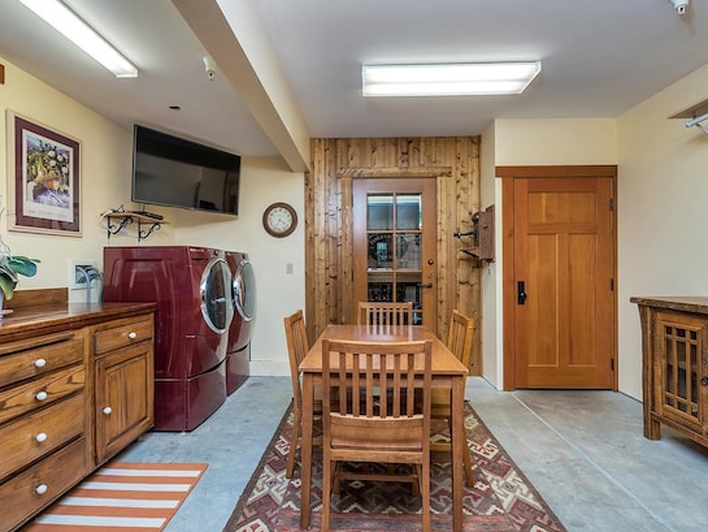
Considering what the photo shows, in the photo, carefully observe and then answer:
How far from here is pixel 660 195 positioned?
3.04 m

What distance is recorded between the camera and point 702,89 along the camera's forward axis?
8.79ft

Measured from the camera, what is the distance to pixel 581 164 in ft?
11.6

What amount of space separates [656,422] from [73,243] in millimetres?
4223

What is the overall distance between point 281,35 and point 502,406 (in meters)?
3.11

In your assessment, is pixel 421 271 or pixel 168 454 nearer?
pixel 168 454

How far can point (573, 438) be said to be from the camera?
2.58 m

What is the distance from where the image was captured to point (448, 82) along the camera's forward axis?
8.74 ft

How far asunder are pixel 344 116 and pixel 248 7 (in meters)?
1.67

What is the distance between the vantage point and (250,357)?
405 centimetres

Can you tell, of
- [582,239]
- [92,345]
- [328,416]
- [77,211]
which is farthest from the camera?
[582,239]

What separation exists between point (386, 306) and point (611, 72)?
2296 mm

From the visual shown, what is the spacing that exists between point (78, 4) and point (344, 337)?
2.10 meters

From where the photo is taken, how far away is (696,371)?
222cm

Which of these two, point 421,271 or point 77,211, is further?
point 421,271

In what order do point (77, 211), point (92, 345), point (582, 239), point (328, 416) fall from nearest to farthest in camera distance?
point (328, 416) → point (92, 345) → point (77, 211) → point (582, 239)

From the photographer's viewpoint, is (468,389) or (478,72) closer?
(478,72)

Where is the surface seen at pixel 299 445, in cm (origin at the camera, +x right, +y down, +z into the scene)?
(-35, 113, 240)

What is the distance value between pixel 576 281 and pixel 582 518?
7.38 ft

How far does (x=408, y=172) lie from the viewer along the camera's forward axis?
13.0ft

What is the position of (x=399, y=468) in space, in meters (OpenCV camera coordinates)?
(0.25, 1.14, 2.16)

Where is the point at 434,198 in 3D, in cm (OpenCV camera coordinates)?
(83, -70, 400)

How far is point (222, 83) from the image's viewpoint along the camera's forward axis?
247 centimetres
